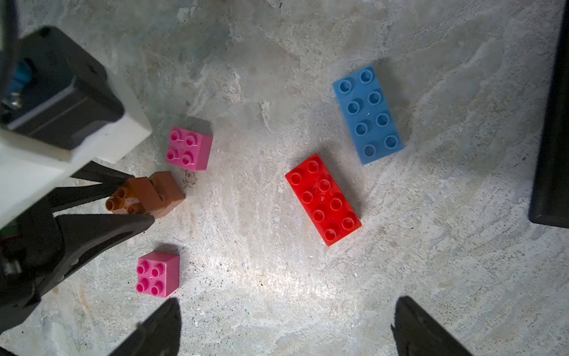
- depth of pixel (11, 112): 9.1 centimetres
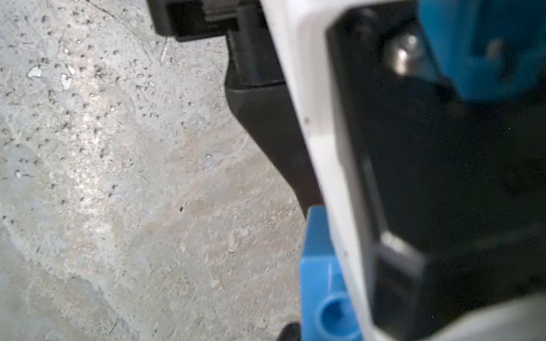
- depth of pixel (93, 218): 22.4 centimetres
